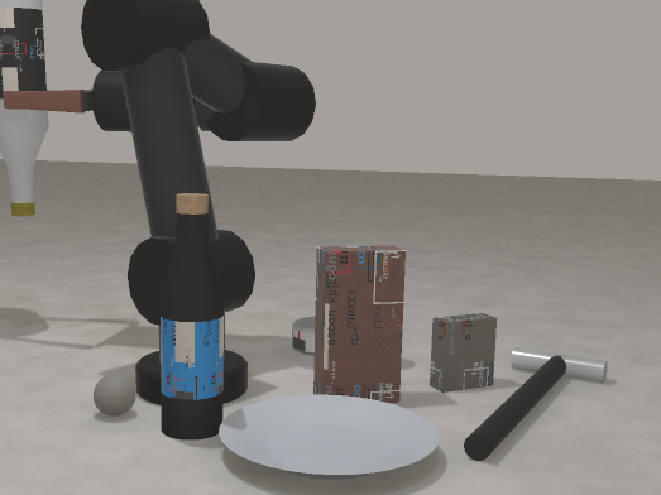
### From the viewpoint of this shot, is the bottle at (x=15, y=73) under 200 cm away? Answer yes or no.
yes

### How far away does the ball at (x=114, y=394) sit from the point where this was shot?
83.5 cm

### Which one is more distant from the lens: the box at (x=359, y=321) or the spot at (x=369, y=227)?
the spot at (x=369, y=227)

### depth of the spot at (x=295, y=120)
101.6 cm

